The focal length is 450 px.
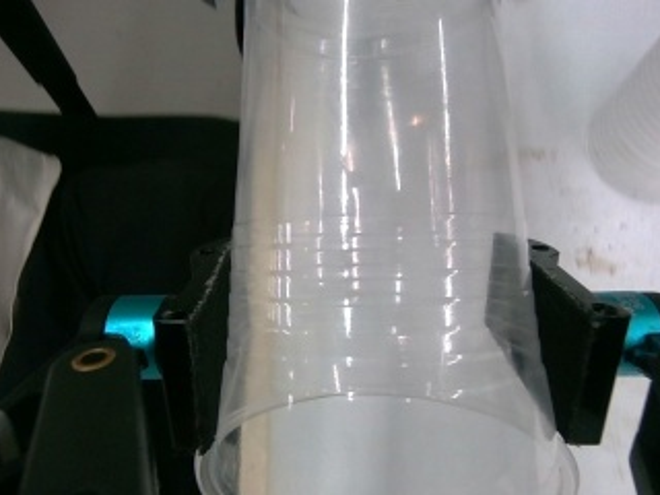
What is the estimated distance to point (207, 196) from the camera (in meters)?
0.41

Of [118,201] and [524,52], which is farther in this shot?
[118,201]

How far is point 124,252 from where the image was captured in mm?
388

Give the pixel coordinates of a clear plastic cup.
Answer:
[380, 256]

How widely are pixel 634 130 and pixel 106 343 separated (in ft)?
0.85

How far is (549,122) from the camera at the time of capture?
0.906 feet

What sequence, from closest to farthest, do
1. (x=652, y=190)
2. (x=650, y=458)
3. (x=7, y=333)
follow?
(x=650, y=458), (x=652, y=190), (x=7, y=333)

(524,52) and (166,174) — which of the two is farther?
(166,174)

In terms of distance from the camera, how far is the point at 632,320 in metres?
0.07

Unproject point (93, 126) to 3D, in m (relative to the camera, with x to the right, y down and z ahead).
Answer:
(-0.283, -0.145, 0.529)

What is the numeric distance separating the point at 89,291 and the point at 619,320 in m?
0.40

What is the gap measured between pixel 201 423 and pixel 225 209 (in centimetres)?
34.4

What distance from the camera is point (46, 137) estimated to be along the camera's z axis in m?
0.52

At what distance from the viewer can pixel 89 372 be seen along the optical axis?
6.0 cm

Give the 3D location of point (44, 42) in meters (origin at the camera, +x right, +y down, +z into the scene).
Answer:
(-0.306, -0.220, 0.471)

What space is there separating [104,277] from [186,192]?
0.10m

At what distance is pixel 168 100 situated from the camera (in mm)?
1011

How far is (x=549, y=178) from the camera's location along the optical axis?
263mm
